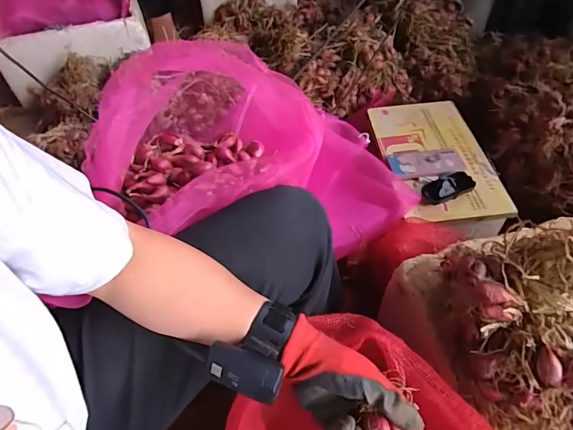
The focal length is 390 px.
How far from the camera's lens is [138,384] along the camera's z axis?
1.328ft

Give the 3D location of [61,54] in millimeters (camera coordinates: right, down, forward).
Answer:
(-717, -511, 1253)

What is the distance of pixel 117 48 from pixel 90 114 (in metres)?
0.271

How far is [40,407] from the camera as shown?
0.909ft

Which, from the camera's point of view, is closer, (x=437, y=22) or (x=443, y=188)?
(x=443, y=188)

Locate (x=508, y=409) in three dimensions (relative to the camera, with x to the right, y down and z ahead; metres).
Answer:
(0.256, 0.224, 0.453)

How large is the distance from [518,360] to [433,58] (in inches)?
40.27

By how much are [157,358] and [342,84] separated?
0.925 meters

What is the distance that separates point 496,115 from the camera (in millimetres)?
1001

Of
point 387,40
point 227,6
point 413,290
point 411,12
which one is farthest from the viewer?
point 227,6

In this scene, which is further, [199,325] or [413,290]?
[413,290]

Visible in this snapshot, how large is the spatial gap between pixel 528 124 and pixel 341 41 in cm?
55.5

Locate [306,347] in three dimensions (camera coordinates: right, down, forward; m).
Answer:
(0.019, 0.126, 0.376)

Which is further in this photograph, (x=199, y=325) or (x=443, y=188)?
(x=443, y=188)

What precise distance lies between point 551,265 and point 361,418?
27.7 centimetres

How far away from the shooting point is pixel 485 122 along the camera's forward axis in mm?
1007

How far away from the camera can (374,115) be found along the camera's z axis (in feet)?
3.481

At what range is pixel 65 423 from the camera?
0.300 meters

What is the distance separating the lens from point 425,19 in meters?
1.295

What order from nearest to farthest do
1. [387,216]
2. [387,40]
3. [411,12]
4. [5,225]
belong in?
[5,225], [387,216], [387,40], [411,12]

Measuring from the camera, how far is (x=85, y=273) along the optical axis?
0.311 m

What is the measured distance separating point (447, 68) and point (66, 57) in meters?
1.176

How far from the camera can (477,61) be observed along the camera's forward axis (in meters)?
1.397
